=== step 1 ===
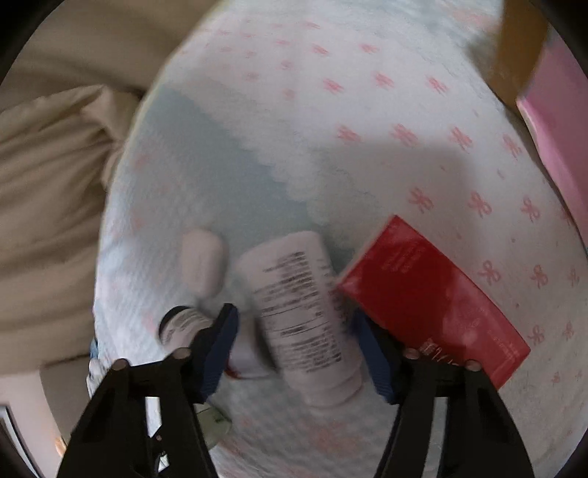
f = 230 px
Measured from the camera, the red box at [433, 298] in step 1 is 0.076 meters away.
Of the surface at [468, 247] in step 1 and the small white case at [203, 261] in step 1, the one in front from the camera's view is the surface at [468, 247] in step 1.
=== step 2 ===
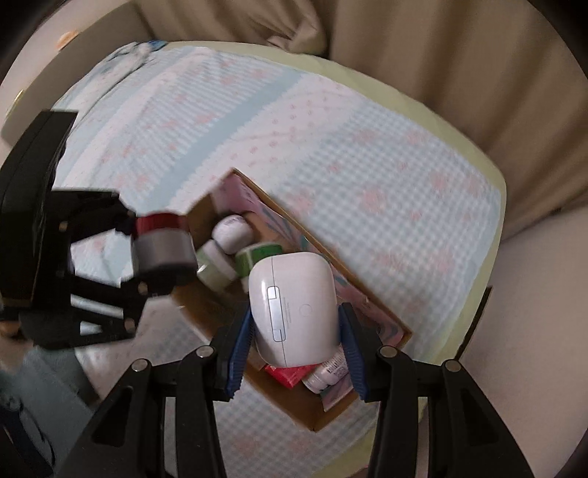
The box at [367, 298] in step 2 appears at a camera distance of 0.227 meters.
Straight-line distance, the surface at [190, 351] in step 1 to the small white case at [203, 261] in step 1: 0.112 meters.
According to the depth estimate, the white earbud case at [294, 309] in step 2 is 0.095 meters from the camera.
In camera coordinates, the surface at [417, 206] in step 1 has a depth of 0.108 meters.
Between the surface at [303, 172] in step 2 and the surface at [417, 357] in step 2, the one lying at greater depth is the surface at [303, 172] in step 2.
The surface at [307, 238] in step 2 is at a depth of 0.248 meters.
